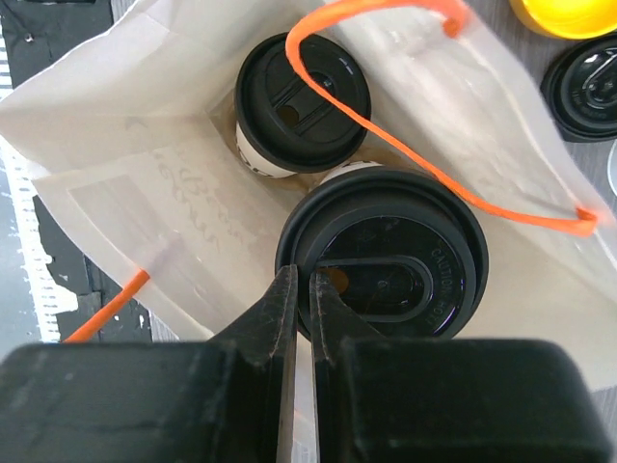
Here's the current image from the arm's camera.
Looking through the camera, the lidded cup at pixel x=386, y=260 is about 0.142 m away.
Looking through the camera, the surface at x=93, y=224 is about 0.134 m away.
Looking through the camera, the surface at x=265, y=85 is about 0.223 m away.
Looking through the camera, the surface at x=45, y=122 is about 0.145 m away.
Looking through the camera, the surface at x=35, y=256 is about 0.406 m away.
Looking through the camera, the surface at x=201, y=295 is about 0.157 m away.
